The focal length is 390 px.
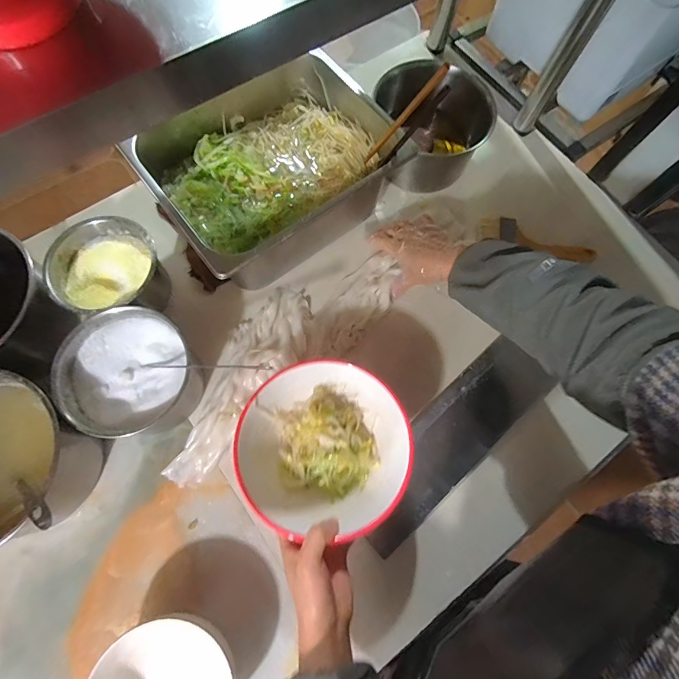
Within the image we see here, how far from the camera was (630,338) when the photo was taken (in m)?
0.349

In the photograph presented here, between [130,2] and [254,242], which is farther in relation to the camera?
[254,242]

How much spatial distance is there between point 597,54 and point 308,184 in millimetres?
560

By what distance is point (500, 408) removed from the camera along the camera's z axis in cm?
67.6

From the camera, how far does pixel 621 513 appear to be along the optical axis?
26.9 cm

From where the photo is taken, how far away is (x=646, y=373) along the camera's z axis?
308 mm

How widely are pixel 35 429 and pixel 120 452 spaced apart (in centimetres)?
10.6

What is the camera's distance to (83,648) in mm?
482

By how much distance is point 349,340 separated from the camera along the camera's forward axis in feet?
1.955

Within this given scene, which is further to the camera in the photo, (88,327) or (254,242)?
(254,242)

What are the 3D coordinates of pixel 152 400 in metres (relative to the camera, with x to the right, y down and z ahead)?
(-0.236, 0.076, 0.496)

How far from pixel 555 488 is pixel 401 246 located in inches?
15.94

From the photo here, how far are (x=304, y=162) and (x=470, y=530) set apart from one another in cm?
57.5

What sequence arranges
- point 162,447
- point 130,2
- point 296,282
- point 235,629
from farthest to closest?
point 296,282 → point 162,447 → point 235,629 → point 130,2

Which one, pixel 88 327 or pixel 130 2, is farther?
pixel 88 327

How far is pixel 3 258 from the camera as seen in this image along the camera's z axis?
0.561 m

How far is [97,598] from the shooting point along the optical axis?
499mm

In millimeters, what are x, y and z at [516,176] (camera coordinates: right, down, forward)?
(324, -299, 724)

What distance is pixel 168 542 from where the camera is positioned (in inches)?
20.40

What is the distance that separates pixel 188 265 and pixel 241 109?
25.7 centimetres

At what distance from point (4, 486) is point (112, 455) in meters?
0.115

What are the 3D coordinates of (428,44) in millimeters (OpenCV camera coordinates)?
(180, -598, 797)

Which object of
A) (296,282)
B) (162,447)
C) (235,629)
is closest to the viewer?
(235,629)
